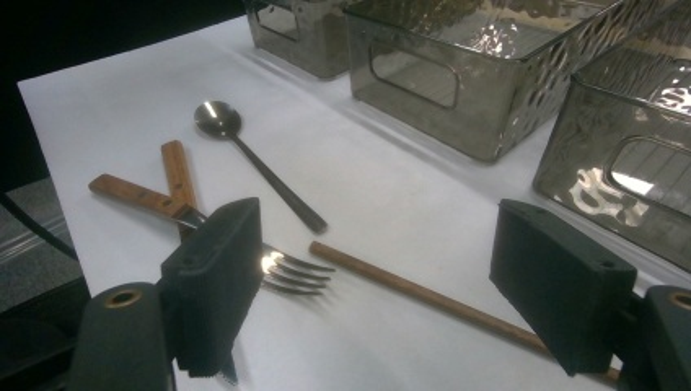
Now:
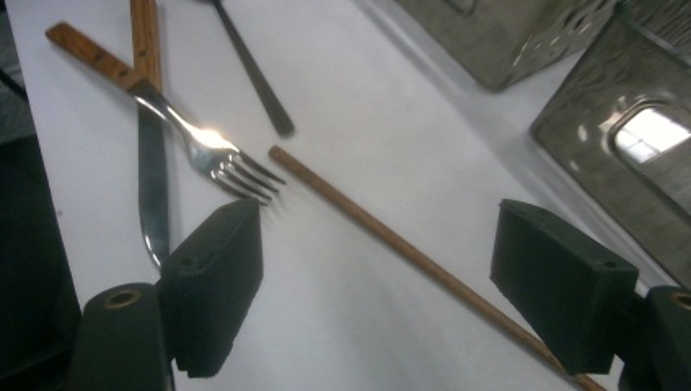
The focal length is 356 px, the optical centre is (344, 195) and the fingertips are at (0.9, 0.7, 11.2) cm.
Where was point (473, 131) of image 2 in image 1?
[484, 197]
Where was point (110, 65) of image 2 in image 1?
[153, 199]
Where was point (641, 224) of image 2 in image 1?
[665, 244]
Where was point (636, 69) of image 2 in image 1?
[606, 116]
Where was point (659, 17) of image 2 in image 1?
[603, 80]
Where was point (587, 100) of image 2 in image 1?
[574, 150]
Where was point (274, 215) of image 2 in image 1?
[327, 305]
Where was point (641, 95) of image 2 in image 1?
[619, 134]
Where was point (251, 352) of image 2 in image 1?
out of view
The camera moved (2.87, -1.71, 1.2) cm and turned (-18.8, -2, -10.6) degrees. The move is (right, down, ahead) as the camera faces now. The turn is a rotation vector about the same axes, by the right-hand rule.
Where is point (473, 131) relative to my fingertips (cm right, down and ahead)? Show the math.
Same point in image 1: (484, 197)
Lens distortion: small
Without the rotation = (484, 197) rotated by (18.8, 2, 10.6) degrees = (513, 105)
Parallax in x = 513 - 473 = 40 px
Pixels from centre = 513 - 344 = 169 px
Depth = (focal length * move right - pixels from centre * move ahead) / parallax = (356 * 2.87 - 169 * 1.2) / 40 = (1021.72 - 202.8) / 40 = 818.92 / 40 = 20.5 cm
Right of the camera = (x - centre x) * depth / focal length = (473 - 344) * 20.5 / 356 = 7.4 cm
Down from the camera = (y - centre y) * depth / focal length = (131 - 195) * 20.5 / 356 = -3.7 cm
Offset = (right, down, depth) - fingertips = (7.4, -3.7, 20.5) - (0.9, 0.7, 11.2) = (6.5, -4.4, 9.3) cm
Between the fingers? no
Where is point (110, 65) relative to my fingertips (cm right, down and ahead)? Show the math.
Same point in image 1: (153, 199)
Lens distortion: small
Without the rotation = (153, 199) rotated by (18.8, 2, 10.6) degrees = (170, 43)
Parallax in x = 170 - 110 = 60 px
Pixels from centre = 170 - 344 = -174 px
Depth = (focal length * move right - pixels from centre * move ahead) / parallax = (356 * 2.87 - (-174) * 1.2) / 60 = (1021.72 - (-208.8)) / 60 = 1230.52 / 60 = 20.5 cm
Right of the camera ≈ -13.7 cm
Down from the camera ≈ -7.6 cm
Offset = (right, down, depth) - fingertips = (-13.7, -7.6, 20.5) - (0.9, 0.7, 11.2) = (-14.6, -8.3, 9.3) cm
Between the fingers? no
